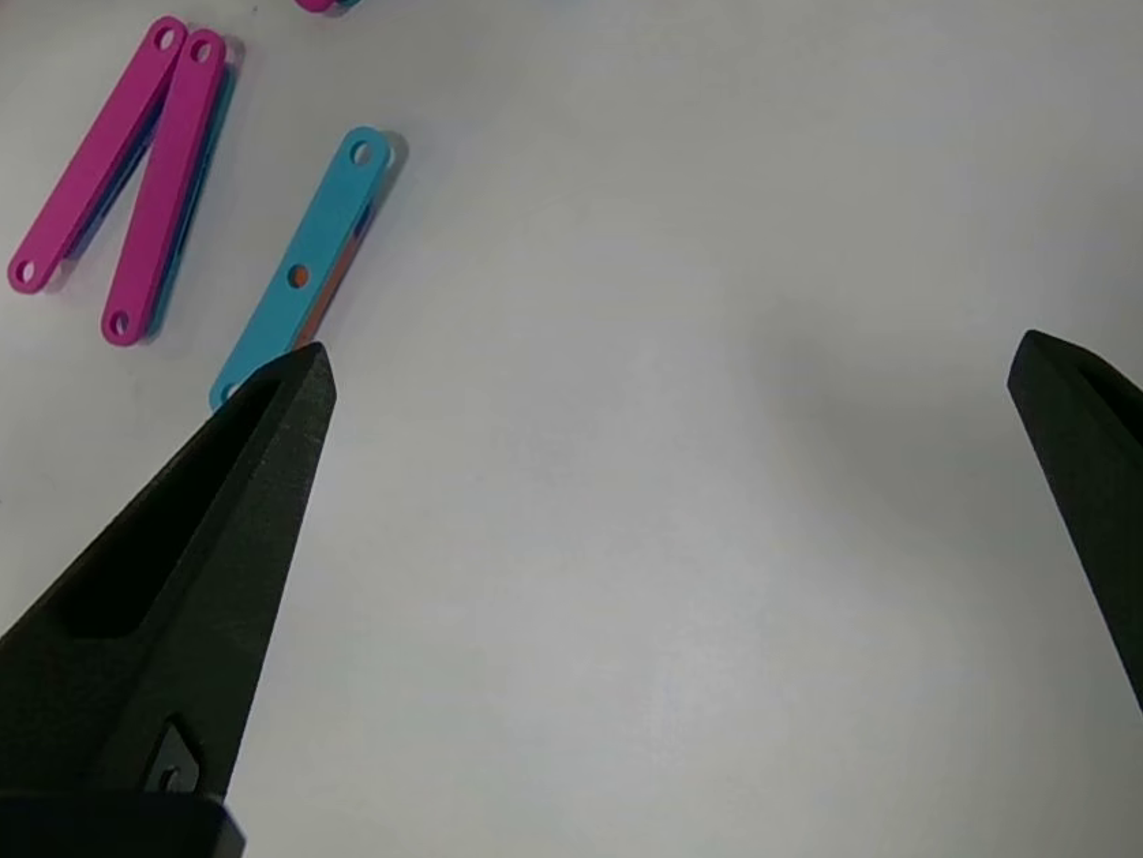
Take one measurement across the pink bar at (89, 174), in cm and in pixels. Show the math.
Real size ≈ 13.0 cm
Edges: (20, 291), (181, 22)
Size in pixels = sqrt((181 - 20)^2 + (291 - 22)^2) = 313 px
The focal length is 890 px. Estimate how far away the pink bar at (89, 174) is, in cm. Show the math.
Depth = focal length * real size / size in pixels = 890 * 13.0 / 313 = 37.0 cm
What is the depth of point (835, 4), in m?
0.29
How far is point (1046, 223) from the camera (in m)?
0.26
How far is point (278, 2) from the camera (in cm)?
35.5
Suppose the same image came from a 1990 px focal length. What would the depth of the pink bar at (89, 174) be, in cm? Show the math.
Depth = focal length * real size / size in pixels = 1990 * 13.0 / 313 = 82.7 cm
